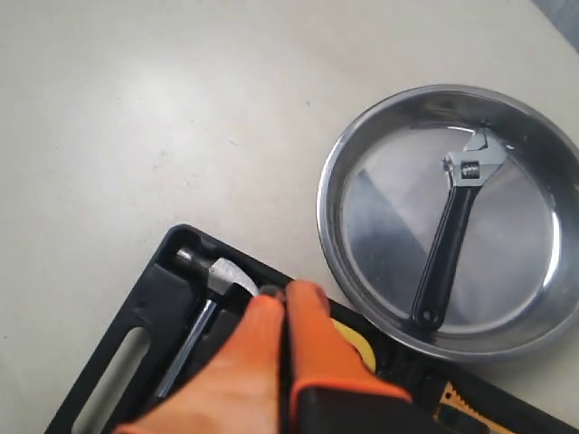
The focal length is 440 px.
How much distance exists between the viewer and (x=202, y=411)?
63mm

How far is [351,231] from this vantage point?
15.64 inches

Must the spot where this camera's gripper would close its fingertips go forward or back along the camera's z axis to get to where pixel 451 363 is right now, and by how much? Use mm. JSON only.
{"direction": "forward", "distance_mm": 219}

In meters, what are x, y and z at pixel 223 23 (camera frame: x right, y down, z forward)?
(-0.068, -0.185, 0.475)

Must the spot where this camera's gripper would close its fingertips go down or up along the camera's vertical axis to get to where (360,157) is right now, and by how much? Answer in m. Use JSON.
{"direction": "up", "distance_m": 0.069}

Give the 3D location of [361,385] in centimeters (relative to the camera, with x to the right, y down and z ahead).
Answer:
(1.2, 3.0, 7.2)

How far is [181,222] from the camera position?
412 mm

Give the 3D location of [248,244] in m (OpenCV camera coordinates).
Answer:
(-0.036, 0.042, 0.403)

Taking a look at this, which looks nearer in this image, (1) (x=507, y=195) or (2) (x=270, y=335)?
(2) (x=270, y=335)

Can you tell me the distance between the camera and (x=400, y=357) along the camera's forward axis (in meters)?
0.345

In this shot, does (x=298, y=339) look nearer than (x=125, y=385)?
Yes

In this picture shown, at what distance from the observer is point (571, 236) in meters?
0.378

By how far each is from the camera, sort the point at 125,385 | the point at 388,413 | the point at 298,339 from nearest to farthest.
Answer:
the point at 388,413 → the point at 298,339 → the point at 125,385

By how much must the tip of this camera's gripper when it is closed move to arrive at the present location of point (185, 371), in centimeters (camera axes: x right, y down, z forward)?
(-8.0, 10.5, 23.5)

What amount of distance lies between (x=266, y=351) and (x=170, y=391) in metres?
0.309

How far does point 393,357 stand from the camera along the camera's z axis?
13.69 inches

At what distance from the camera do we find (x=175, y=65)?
1.517 ft

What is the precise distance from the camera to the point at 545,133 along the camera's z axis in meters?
0.387

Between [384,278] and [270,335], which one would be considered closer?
[270,335]

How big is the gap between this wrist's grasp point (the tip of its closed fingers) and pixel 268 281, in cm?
24.8

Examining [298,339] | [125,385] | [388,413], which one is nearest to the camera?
[388,413]

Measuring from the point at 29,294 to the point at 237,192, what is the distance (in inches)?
8.04

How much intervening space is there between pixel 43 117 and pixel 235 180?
20.8 centimetres

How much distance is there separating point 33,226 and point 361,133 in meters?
0.313

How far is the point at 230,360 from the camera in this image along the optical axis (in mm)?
79

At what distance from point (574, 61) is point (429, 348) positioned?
1.048 feet

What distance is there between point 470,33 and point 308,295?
1.433ft
